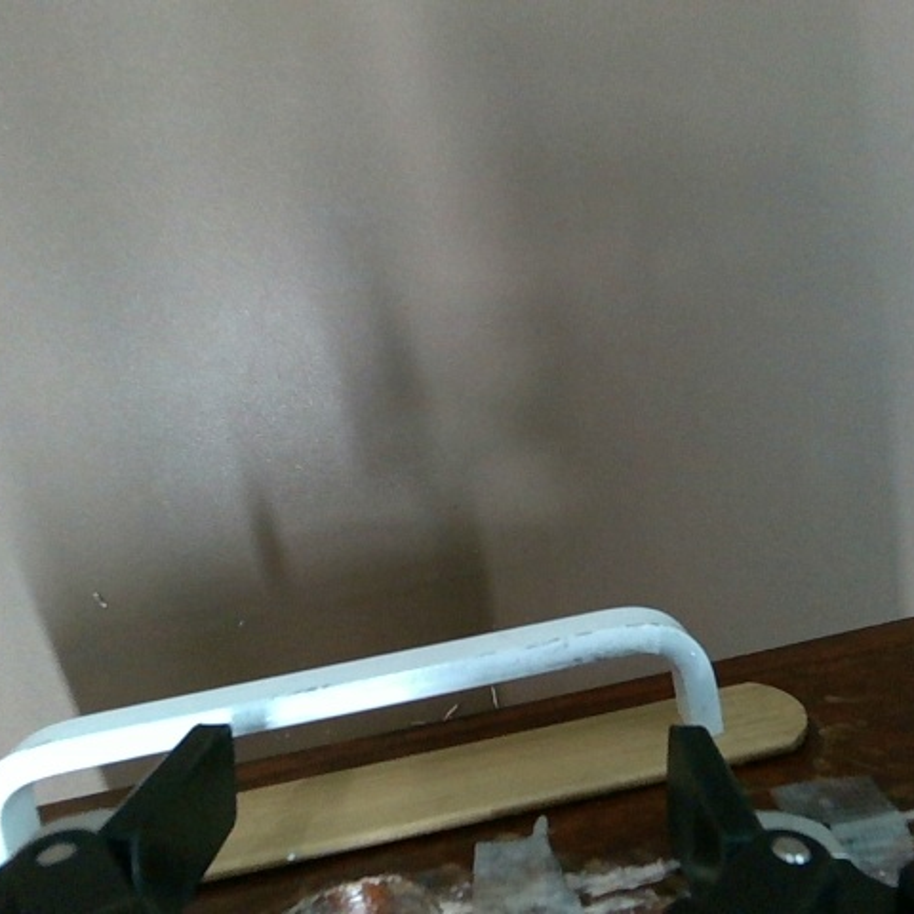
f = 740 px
Operator: Measure how far the white handle at (0, 819) is from the gripper's fingertips.
(A) 10.0 cm (B) 4.7 cm (C) 21.1 cm
Robot: (A)
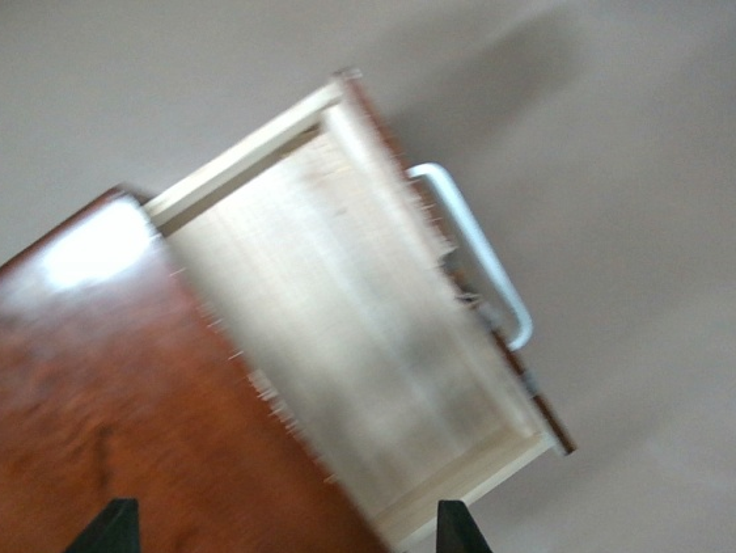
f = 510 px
Operator: Measure how far the handle at (435, 176) is from the gripper's fingertips.
(A) 29.9 cm (B) 56.6 cm (C) 107.2 cm
Robot: (A)
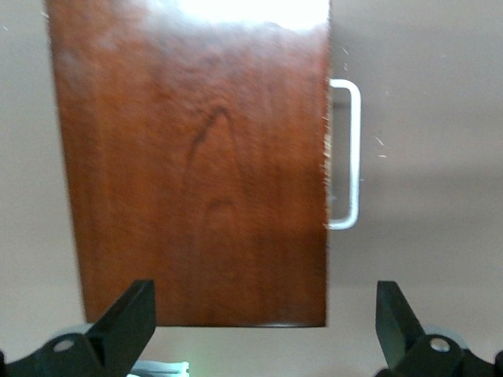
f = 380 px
Operator: Measure how far the handle at (342, 223) is from the gripper's fingertips.
(A) 23.7 cm (B) 43.8 cm
Robot: (B)
